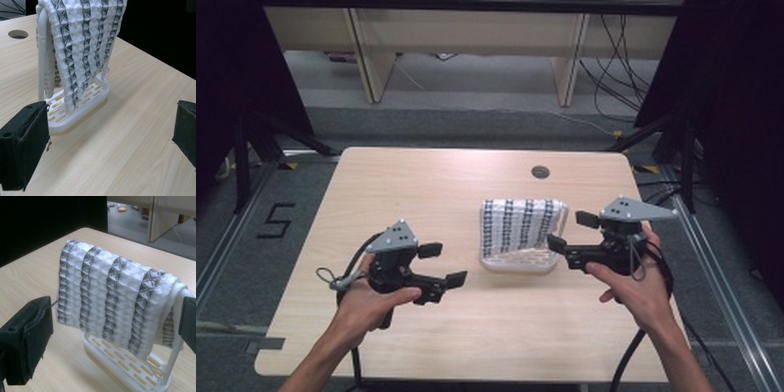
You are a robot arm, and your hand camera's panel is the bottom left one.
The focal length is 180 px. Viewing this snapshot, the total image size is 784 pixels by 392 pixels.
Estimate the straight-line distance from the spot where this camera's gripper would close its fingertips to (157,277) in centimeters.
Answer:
5.6

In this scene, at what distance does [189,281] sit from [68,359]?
33.2 centimetres

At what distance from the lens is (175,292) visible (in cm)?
14.1

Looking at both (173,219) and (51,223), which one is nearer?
(51,223)

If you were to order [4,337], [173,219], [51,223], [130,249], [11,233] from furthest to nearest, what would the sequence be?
[173,219] → [51,223] → [11,233] → [130,249] → [4,337]

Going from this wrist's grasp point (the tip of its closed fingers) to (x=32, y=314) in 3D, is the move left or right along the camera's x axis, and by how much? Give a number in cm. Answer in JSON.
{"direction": "left", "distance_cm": 3.8}

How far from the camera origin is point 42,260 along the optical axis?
57.0cm

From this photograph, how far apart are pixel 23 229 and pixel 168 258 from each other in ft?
3.352

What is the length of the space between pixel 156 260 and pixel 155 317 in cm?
38.6

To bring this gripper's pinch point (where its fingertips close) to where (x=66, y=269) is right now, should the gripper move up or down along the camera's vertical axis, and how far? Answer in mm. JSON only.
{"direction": "up", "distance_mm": 36}

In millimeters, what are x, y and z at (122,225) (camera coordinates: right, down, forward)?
(307, -840, 2179)

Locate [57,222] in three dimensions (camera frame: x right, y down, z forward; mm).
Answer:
(-316, -561, 1390)

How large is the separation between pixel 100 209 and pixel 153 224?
0.567 m

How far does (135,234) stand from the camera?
1977mm

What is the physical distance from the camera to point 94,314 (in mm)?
219

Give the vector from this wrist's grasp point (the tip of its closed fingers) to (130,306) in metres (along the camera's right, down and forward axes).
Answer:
(0.022, 0.006, 0.064)

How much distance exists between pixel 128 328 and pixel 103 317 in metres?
0.034

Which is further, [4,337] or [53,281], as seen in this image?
[53,281]

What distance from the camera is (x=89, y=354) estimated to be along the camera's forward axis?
316 millimetres

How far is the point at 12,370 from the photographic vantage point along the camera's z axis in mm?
67

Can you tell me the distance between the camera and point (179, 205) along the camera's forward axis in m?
1.481

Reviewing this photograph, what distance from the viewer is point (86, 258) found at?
7.45 inches

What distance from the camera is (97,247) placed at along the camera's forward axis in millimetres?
188

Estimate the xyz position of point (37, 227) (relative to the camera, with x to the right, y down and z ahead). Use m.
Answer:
(-0.427, -0.474, 1.262)

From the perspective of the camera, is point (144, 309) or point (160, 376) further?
point (160, 376)

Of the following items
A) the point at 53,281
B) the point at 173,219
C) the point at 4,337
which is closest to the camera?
the point at 4,337

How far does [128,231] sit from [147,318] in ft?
6.745
